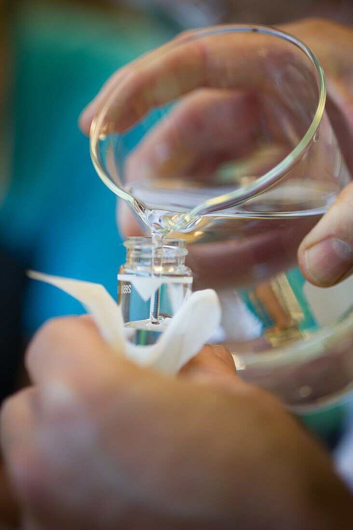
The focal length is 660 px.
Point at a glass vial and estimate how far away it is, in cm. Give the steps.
Location: (152, 286)
Edge pixels: (138, 343), (165, 239)
Size in the image = √((165 - 138)² + (343 - 239)²) = 107 px
Actual size ≈ 3.6 cm
Depth = focal length · actual size / size in the image = 660 · 3.6 / 107 = 22.2 cm
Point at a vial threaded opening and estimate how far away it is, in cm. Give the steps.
Location: (147, 245)
Edge pixels: (124, 245), (187, 250)
Size in the image = √((187 - 124)² + (250 - 245)²) = 63 px
Actual size ≈ 2.1 cm
Depth = focal length · actual size / size in the image = 660 · 2.1 / 63 = 22.0 cm
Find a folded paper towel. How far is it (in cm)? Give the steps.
Location: (169, 340)
Edge pixels: (28, 275), (205, 340)
Size in the image = √((205 - 28)² + (340 - 275)²) = 189 px
Actual size ≈ 5.7 cm
Depth = focal length · actual size / size in the image = 660 · 5.7 / 189 = 19.9 cm
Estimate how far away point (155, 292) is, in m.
0.219
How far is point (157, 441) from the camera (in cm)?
16.8
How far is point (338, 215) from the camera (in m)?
0.244
